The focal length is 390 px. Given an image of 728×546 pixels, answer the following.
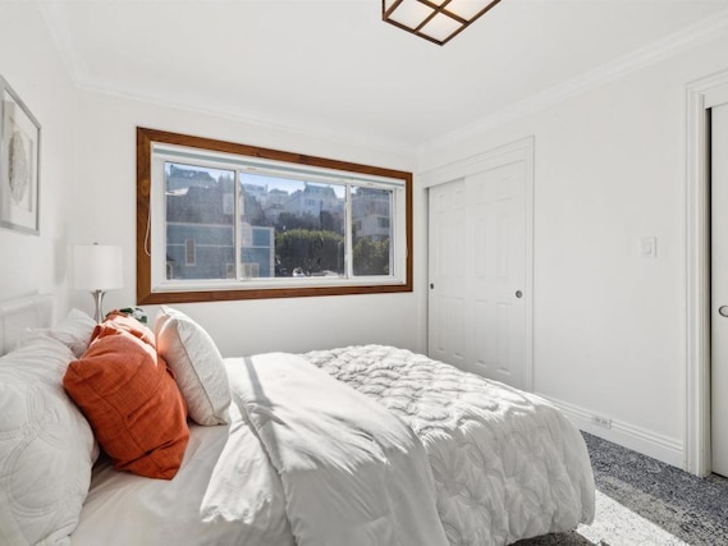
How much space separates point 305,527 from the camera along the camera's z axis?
1.01 m

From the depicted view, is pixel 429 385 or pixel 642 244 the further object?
pixel 642 244

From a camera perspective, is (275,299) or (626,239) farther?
(275,299)

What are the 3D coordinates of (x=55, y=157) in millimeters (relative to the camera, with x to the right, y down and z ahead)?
(-1777, -665, 2308)

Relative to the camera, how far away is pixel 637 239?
2460 millimetres

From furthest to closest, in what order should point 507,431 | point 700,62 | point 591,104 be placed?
point 591,104
point 700,62
point 507,431

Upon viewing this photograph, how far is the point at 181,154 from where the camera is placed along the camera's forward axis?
3.23 m

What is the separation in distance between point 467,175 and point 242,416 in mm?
3033

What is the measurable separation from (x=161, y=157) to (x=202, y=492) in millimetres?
2867

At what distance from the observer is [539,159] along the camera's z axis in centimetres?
307

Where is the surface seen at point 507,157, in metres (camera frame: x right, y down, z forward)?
(1.23, -0.99, 3.33)

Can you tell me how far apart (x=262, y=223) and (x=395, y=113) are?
5.10 ft

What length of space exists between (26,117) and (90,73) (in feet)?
4.63

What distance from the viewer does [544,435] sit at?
61.0 inches

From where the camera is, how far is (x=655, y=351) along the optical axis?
7.80 ft

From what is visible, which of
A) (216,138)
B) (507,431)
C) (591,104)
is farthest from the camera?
(216,138)

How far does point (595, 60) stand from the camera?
8.31 ft

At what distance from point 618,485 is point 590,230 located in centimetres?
160

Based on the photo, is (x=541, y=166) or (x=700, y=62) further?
(x=541, y=166)

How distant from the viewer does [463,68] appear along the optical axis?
267 centimetres

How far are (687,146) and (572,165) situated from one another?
716mm

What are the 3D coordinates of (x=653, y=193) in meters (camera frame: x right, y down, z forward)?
(1.79, -0.49, 2.38)

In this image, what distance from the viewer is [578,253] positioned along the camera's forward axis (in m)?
2.80
